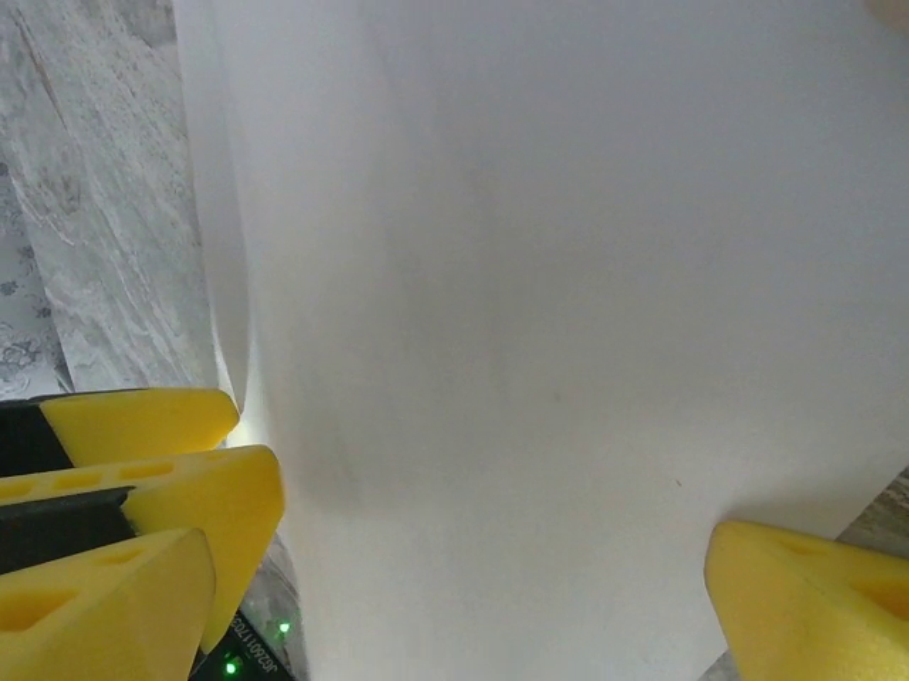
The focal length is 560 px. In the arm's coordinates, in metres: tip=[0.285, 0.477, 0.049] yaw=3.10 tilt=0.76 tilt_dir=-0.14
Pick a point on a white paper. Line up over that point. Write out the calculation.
White paper: pixel (568, 284)
Spot straight below the gripper: (557, 476)
Gap right in the picture ≈ 0.000 m
Gap up in the picture ≈ 0.041 m
Picture right, in the arm's axes = (cos(yaw), sin(yaw)) = (cos(3.10), sin(3.10)) = (-0.999, 0.042)
Picture up, in the arm's axes = (-sin(yaw), cos(yaw)) = (-0.042, -0.999)
Move = gap right × picture right + gap up × picture up = 0.000 × (-0.999, 0.042) + 0.041 × (-0.042, -0.999) = (-0.002, -0.041) m
Target = tip + move = (0.285, 0.477) + (-0.002, -0.041) = (0.283, 0.436) m
Distance to move = √((-0.002)² + (-0.041)²) = 0.041 m
Lined up already (within 0.02 m)? 0.041 ≥ 0.02, so no
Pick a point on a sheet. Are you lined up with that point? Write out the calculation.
Sheet: pixel (512, 312)
Spot straight below the gripper: (557, 476)
Gap right in the picture ≈ -0.011 m
Gap up in the picture ≈ 0.034 m
Picture right, in the arm's axes = (cos(yaw), sin(yaw)) = (cos(3.10), sin(3.10)) = (-0.999, 0.042)
Picture up, in the arm's axes = (-sin(yaw), cos(yaw)) = (-0.042, -0.999)
Move = gap right × picture right + gap up × picture up = -0.011 × (-0.999, 0.042) + 0.034 × (-0.042, -0.999) = (0.010, -0.034) m
Target = tip + move = (0.285, 0.477) + (0.010, -0.034) = (0.295, 0.443) m
Distance to move = √(0.010² + (-0.034)²) = 0.035 m
Lined up (within 0.02 m)? 0.035 ≥ 0.02, so no
